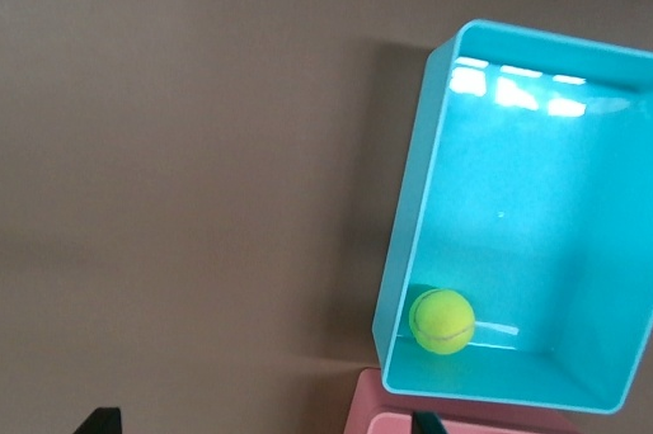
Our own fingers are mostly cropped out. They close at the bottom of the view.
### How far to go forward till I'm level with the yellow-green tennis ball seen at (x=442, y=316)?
32.6 cm.

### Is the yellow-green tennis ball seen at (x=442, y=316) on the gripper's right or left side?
Right.

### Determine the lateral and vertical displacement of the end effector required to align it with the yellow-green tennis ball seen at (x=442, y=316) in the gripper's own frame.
Right: 15.5 cm, down: 5.3 cm.

